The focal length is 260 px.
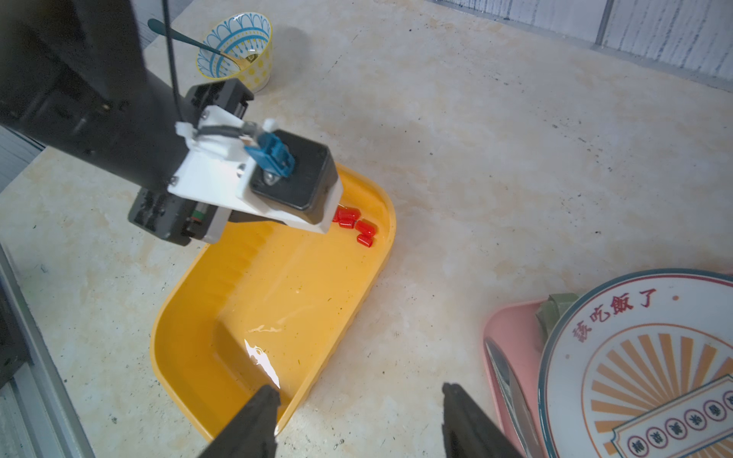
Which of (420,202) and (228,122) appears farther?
(420,202)

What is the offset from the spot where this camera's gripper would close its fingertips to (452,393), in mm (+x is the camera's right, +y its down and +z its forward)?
(30, -4, -9)

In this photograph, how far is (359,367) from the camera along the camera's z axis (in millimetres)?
257

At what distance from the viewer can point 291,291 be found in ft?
0.963

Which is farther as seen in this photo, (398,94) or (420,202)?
(398,94)

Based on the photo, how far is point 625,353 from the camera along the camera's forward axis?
20.1 cm

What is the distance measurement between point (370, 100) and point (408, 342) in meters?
0.296

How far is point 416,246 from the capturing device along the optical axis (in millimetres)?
282

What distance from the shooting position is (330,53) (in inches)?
15.89

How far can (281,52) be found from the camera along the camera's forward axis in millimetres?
428

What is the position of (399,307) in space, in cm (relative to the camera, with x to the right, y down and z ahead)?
(3.9, 6.3, 26.6)

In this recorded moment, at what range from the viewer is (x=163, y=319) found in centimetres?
24.7

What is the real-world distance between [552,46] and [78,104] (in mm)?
461

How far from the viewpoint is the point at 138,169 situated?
134 millimetres

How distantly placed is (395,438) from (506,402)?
0.335ft

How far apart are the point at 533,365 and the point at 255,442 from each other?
240 mm

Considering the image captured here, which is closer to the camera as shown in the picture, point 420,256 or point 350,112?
point 420,256

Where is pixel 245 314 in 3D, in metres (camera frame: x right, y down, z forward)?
(-0.134, 0.077, 0.297)

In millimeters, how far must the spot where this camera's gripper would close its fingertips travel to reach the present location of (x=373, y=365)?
172

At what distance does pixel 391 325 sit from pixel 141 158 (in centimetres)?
22.8

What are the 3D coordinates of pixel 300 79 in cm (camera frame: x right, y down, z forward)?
(-9.5, -23.6, 39.9)

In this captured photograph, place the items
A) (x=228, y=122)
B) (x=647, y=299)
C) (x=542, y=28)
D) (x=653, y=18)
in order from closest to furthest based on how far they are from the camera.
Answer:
(x=228, y=122) < (x=647, y=299) < (x=653, y=18) < (x=542, y=28)

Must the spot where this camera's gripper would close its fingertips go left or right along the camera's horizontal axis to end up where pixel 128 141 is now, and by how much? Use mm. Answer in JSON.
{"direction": "left", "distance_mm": 113}

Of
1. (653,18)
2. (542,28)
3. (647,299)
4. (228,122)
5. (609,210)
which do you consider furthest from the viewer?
(542,28)

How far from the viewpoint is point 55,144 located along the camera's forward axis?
0.110m

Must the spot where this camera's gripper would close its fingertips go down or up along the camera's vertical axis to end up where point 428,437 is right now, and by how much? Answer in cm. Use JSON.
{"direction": "down", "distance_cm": 11.1}

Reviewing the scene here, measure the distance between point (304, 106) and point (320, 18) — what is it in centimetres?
17.3
